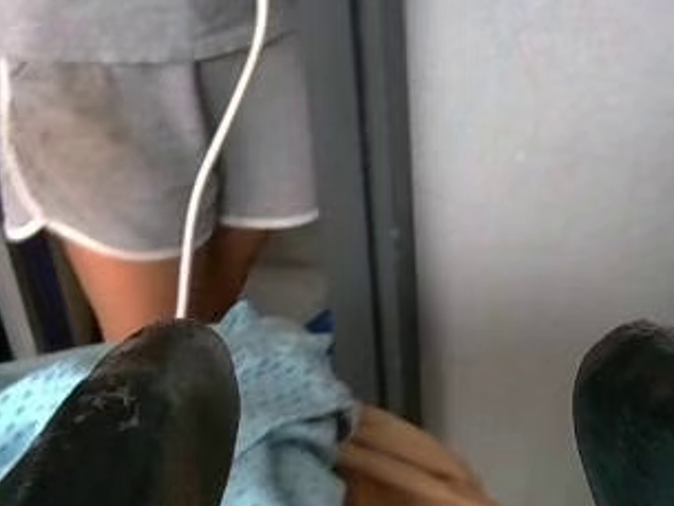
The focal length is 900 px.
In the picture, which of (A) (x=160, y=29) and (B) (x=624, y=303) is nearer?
(A) (x=160, y=29)

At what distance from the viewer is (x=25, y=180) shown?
72.3 centimetres

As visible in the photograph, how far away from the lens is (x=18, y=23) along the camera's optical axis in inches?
27.02

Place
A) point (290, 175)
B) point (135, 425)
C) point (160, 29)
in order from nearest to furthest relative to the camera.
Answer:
point (135, 425), point (160, 29), point (290, 175)

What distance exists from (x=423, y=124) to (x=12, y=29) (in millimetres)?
349

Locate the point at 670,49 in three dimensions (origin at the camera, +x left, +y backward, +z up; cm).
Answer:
(-26.0, -69.6, 15.8)

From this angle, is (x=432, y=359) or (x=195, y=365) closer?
(x=195, y=365)

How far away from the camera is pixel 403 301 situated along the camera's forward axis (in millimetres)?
845

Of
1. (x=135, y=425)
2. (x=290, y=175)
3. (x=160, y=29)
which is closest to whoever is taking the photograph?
(x=135, y=425)

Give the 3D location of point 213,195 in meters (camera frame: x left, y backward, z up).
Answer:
(0.107, -0.779, 0.049)

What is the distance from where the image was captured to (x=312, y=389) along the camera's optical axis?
11.40 inches

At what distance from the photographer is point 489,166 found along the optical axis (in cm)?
79.5

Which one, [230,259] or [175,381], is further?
[230,259]

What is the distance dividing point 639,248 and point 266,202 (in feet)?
1.09

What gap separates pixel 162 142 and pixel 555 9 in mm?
334

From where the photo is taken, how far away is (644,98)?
2.359 ft

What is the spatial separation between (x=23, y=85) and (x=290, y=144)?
0.737 ft

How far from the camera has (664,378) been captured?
8.4cm

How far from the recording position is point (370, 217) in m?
0.81

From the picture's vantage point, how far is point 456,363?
893 millimetres

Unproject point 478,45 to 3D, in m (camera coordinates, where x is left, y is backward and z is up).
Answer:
(-0.119, -0.754, 0.174)

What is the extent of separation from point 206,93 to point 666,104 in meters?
0.37

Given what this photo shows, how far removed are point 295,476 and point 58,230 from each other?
1.724 ft
